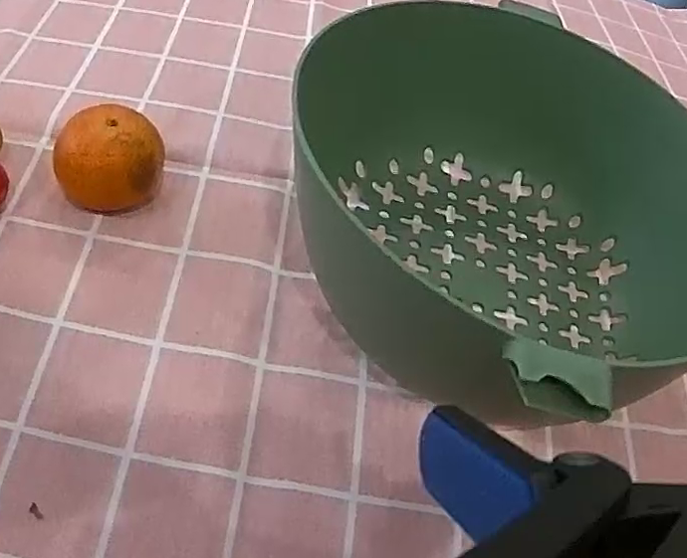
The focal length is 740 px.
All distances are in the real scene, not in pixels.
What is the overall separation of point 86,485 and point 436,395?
118mm

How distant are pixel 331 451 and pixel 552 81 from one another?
20.1 cm

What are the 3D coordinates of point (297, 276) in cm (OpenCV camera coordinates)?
(-1.9, -0.1, 30.4)

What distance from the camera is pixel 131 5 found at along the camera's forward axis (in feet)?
1.38

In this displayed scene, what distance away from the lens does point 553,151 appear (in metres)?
0.35

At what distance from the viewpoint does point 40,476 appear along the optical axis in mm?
223

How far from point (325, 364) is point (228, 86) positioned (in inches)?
6.90

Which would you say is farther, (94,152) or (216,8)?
(216,8)

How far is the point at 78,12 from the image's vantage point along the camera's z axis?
404 millimetres

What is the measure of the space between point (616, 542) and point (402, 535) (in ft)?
0.54

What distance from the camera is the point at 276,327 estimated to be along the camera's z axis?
0.28 meters

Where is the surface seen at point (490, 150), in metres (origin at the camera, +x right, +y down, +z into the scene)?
(0.074, -0.062, 0.360)

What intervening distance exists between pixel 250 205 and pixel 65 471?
5.74 inches

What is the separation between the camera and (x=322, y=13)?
0.46 metres

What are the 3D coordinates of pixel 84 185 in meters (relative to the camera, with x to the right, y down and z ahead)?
(-0.104, -0.038, 0.286)

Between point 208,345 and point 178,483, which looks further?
point 208,345

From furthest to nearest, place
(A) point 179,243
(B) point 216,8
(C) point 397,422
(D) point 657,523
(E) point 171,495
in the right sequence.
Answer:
1. (B) point 216,8
2. (A) point 179,243
3. (C) point 397,422
4. (E) point 171,495
5. (D) point 657,523

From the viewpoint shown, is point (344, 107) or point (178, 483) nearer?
point (178, 483)

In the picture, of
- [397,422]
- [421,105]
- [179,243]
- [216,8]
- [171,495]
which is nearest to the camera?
[171,495]

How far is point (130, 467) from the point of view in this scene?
0.23m

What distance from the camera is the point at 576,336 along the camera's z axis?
0.31 m

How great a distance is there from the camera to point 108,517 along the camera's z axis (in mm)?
221

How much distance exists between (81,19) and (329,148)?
19.4 centimetres
